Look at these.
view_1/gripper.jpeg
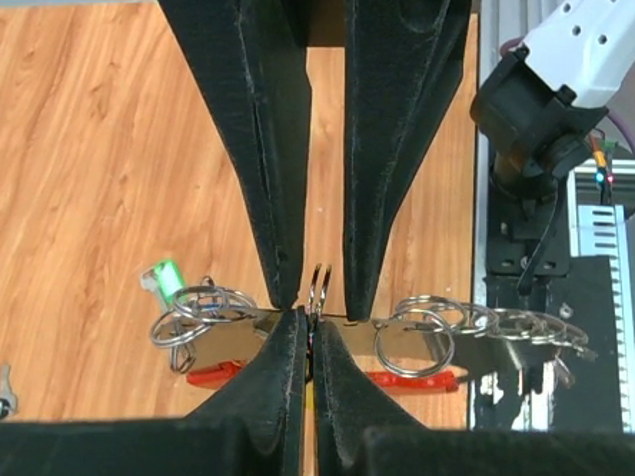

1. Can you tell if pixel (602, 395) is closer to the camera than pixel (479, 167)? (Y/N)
Y.
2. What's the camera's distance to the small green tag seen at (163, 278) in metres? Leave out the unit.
0.548
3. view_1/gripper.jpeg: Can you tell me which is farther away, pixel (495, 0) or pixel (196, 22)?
pixel (495, 0)
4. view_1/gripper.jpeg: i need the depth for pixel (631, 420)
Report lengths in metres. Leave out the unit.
0.435
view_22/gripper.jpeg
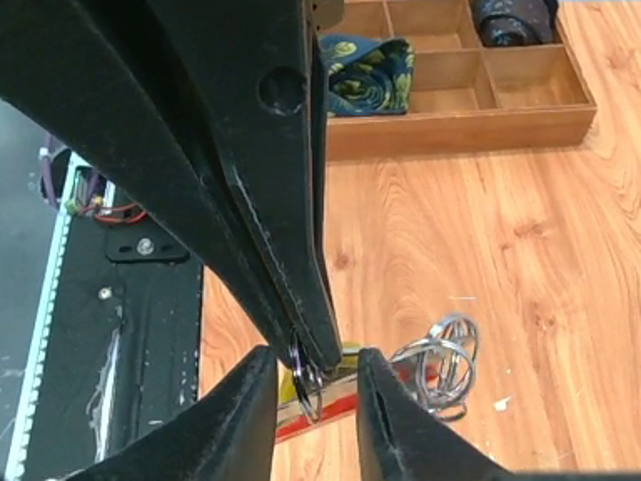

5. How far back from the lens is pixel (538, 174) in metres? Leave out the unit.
0.605
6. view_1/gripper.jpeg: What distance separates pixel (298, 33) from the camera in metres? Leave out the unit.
0.150
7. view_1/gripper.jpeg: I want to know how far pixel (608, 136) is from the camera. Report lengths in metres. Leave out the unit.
0.536
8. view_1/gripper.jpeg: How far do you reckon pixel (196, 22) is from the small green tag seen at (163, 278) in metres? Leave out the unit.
0.464
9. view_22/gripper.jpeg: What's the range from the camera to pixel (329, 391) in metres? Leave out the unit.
0.160
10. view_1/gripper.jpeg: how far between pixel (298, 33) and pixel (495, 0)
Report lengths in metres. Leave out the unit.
0.568
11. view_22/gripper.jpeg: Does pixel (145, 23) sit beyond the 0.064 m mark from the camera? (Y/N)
Y.
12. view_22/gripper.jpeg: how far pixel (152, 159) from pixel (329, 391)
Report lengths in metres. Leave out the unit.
0.077
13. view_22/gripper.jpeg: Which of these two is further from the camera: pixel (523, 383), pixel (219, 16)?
pixel (523, 383)
